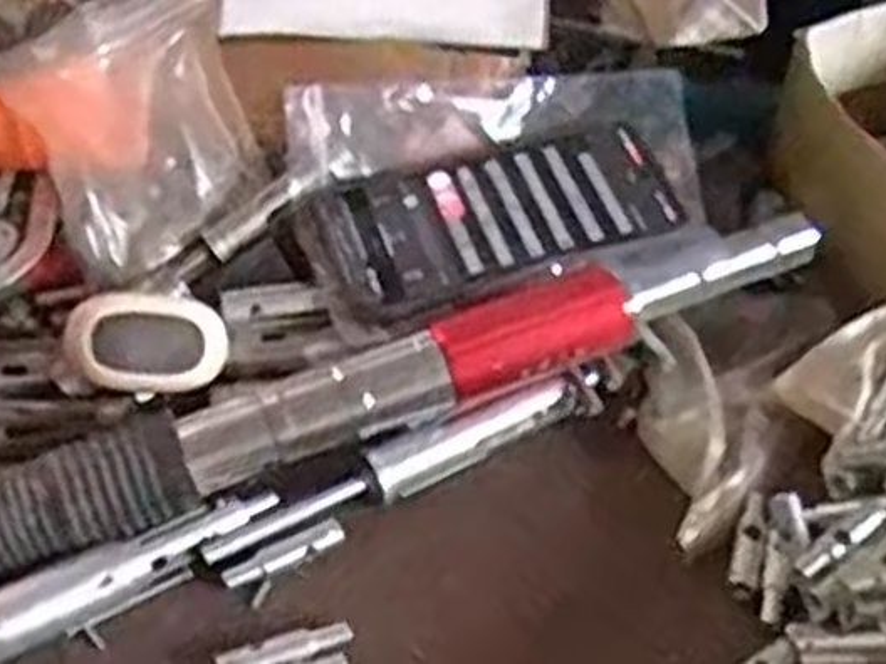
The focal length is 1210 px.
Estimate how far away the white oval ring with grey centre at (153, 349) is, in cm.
50.9
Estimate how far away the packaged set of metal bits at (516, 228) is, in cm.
56.0
